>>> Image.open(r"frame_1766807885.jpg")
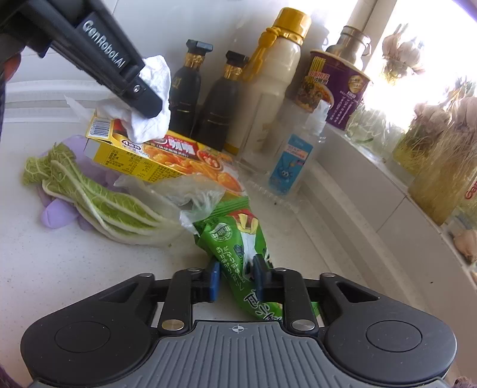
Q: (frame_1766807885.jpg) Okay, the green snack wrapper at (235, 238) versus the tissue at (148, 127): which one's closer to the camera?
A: green snack wrapper
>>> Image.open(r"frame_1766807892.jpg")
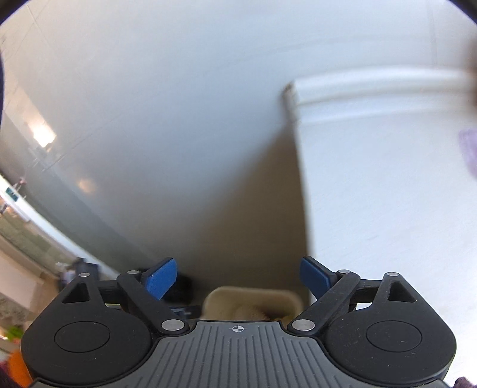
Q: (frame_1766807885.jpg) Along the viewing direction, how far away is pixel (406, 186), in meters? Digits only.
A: 0.195
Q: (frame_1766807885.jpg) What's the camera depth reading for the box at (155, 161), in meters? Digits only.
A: 0.143
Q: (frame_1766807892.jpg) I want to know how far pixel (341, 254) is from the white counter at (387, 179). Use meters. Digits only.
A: 0.089
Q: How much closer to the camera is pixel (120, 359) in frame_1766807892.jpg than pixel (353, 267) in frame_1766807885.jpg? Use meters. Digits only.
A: 0.159
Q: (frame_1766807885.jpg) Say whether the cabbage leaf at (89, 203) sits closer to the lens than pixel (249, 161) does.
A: Yes.
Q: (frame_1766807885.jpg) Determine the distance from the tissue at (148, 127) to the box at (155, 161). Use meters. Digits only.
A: 0.027
